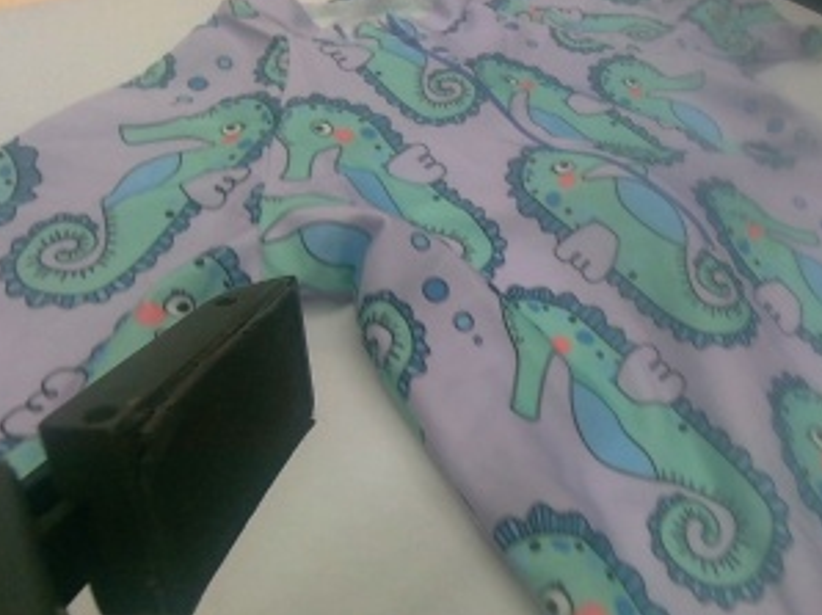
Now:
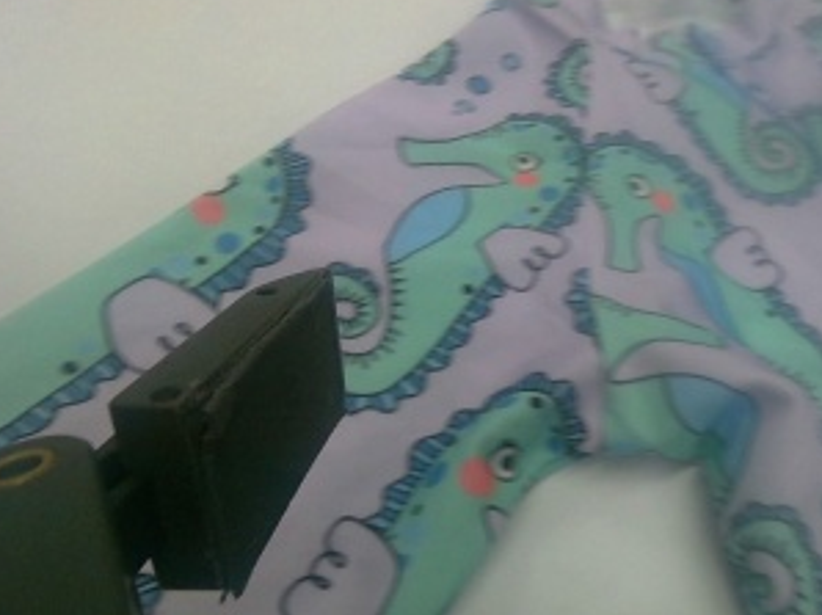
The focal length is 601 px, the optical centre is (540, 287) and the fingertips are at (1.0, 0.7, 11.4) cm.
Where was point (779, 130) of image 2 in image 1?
[450, 74]
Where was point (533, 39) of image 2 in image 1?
[243, 43]
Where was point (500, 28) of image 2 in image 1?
[213, 40]
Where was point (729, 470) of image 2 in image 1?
[357, 283]
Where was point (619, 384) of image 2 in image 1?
[270, 244]
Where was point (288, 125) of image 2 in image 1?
[18, 127]
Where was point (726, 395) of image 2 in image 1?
[344, 232]
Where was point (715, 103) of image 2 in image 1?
[399, 64]
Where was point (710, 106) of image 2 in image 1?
[393, 66]
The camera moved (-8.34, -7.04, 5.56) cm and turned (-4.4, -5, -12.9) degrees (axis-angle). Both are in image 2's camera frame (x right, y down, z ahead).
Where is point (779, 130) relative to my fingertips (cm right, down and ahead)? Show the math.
Match in image 1: (450, 74)
Lens distortion: small
Corrected for the turn = (450, 74) rotated by (4.4, 5, 12.9) degrees = (557, 13)
Parallax in x = 557 - 779 = -222 px
Pixels from centre = 557 - 540 = 17 px
Depth = (focal length · move right - pixels from centre · move ahead) / parallax = (601 · (-8.34) - 17 · 5.56) / (-222) = (-5012.34 - 94.52) / (-222) = -5106.86 / (-222) = 23.0 cm
Right of the camera = (x - centre x) · depth / focal length = (779 - 540) · 23.0 / 601 = 9.1 cm
Down from the camera = (y - centre y) · depth / focal length = (130 - 287) · 23.0 / 601 = -6.0 cm
Offset = (right, down, depth) - fingertips = (9.1, -6.0, 23.0) - (1.0, 0.7, 11.4) = (8.1, -6.7, 11.6) cm
If I closed now, would that point be between the fingertips? no
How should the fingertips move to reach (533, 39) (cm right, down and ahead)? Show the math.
Match in image 1: (243, 43)
Lens distortion: small
Corrected for the turn = (243, 43) rotated by (4.4, 5, 12.9) degrees = (362, -58)
Parallax in x = 362 - 533 = -171 px
Pixels from centre = 362 - 540 = -178 px
Depth = (focal length · move right - pixels from centre · move ahead) / parallax = (601 · (-8.34) - (-178) · 5.56) / (-171) = (-5012.34 - (-989.68)) / (-171) = -4022.66 / (-171) = 23.5 cm
Right of the camera = (x - centre x) · depth / focal length = (533 - 540) · 23.5 / 601 = -0.3 cm
Down from the camera = (y - centre y) · depth / focal length = (39 - 287) · 23.5 / 601 = -9.7 cm
Offset = (right, down, depth) - fingertips = (-0.3, -9.7, 23.5) - (1.0, 0.7, 11.4) = (-1.3, -10.4, 12.1) cm
If I closed now, would that point be between the fingertips? no
